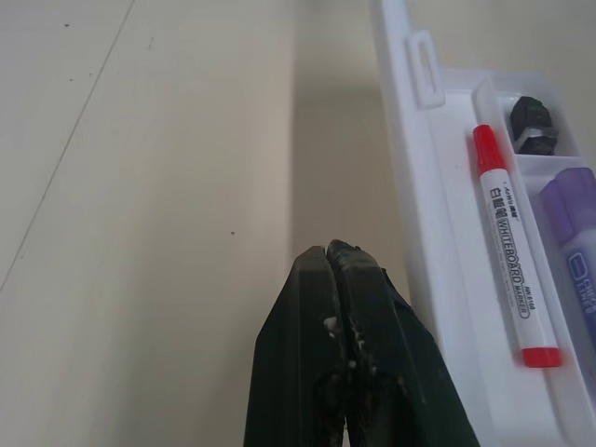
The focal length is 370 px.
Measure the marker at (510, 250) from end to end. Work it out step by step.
Actual size ≈ 12.5 cm
Edges: (476, 128), (544, 367)
Apparent size = √((544 - 476)² + (367 - 128)²) = 248 px
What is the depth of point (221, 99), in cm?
22.0
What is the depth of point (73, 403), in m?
0.150
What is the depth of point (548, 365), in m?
0.149
